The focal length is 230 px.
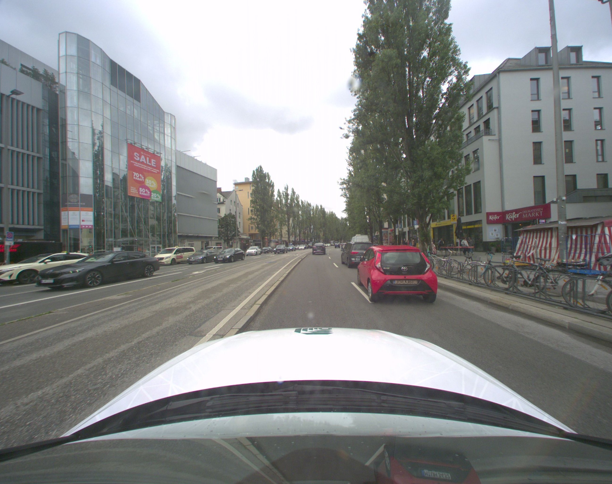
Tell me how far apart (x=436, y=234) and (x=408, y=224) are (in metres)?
9.04

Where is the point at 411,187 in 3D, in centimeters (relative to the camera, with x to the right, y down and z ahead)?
(876, -450, 1976)

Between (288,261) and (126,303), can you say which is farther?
(288,261)

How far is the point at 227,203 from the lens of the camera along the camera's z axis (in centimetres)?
6965

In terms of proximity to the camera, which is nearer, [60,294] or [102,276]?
[60,294]

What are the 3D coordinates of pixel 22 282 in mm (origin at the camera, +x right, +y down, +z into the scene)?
(-15323, 2192, 12204)

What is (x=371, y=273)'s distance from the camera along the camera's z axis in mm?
5786

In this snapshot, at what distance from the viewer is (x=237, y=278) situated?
9468 mm

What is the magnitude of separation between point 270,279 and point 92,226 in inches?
1114

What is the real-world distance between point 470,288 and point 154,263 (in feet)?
51.4

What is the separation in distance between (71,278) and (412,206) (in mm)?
25938

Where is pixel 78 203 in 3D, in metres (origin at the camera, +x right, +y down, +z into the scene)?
(-25.33, -4.00, 25.04)

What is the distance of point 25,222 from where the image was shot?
2480cm

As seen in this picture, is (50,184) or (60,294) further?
(50,184)

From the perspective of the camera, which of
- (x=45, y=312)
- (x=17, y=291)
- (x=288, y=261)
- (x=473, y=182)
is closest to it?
(x=45, y=312)

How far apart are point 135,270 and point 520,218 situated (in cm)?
3150

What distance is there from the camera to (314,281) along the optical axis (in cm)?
918

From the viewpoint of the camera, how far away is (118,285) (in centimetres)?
983

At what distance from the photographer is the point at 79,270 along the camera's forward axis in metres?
9.70

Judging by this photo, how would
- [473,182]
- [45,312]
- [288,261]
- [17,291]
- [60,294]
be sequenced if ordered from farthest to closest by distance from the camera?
[473,182] > [288,261] > [17,291] > [60,294] > [45,312]

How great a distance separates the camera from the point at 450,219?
3146cm

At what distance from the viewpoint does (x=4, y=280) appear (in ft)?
39.0

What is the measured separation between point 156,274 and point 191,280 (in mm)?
5321
